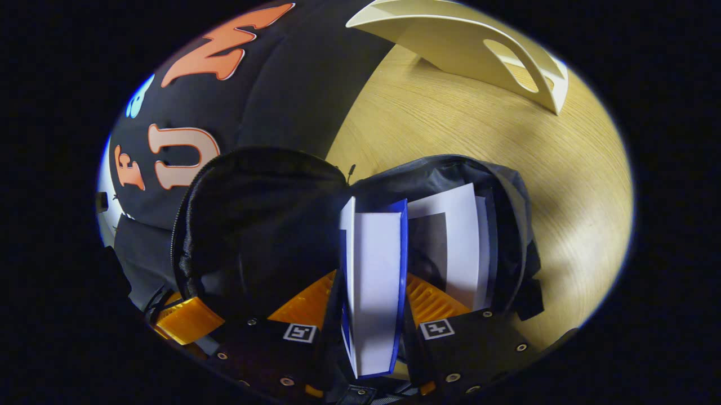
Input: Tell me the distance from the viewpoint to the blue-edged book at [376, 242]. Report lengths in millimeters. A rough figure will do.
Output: 107 mm
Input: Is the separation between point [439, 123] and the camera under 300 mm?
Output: yes
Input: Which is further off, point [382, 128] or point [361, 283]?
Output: point [382, 128]
